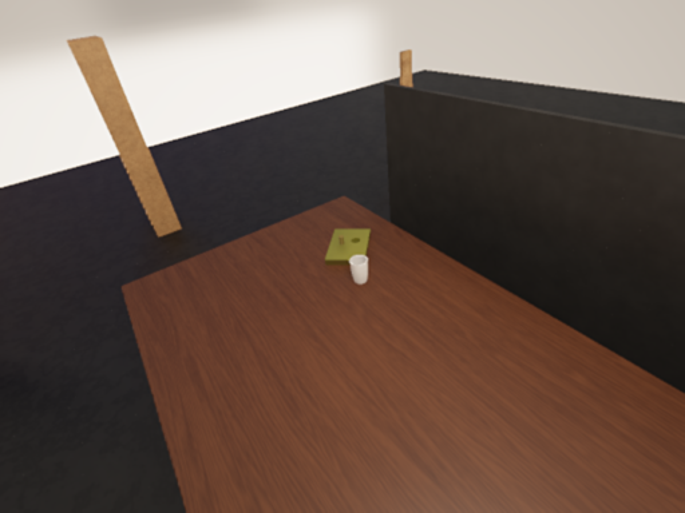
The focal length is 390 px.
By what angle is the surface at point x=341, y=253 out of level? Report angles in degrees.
1
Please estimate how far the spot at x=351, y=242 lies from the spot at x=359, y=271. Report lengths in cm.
20
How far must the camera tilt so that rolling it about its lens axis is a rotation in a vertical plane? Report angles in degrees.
35
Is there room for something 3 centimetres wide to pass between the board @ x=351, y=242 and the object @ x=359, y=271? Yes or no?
yes
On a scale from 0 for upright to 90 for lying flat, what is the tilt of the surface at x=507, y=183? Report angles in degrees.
0
